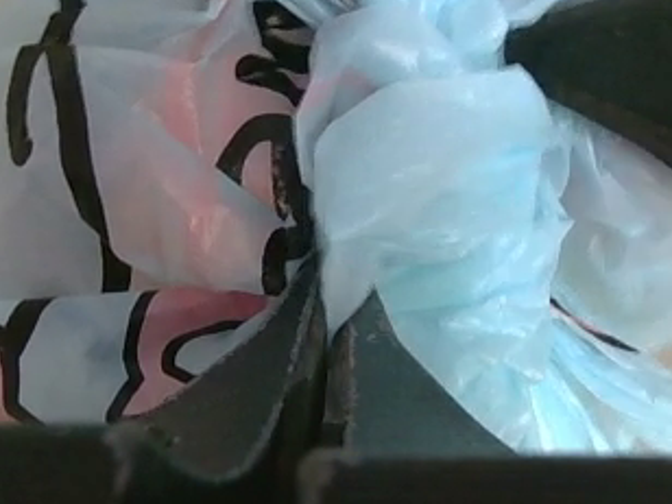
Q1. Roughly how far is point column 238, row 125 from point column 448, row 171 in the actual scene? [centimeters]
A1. 3.9 centimeters or so.

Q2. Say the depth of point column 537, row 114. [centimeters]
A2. Close to 13.7 centimeters.

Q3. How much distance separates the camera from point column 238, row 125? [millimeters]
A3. About 147 millimeters from the camera.

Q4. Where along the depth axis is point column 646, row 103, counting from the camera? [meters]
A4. The camera is 0.141 meters from point column 646, row 103.

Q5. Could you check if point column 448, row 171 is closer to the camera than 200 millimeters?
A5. Yes.

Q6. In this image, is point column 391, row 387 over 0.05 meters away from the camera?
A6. Yes.

